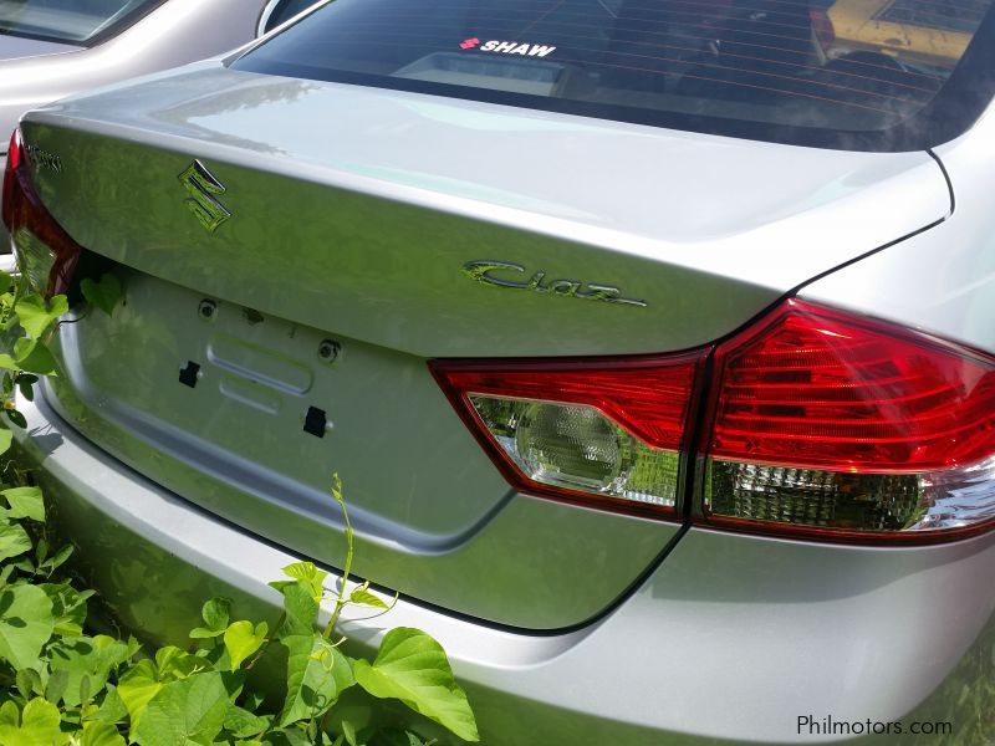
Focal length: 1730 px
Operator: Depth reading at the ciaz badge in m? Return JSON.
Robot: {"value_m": 1.86}
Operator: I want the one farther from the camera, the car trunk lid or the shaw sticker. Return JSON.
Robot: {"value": "shaw sticker"}
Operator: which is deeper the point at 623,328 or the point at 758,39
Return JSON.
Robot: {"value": "point at 758,39"}
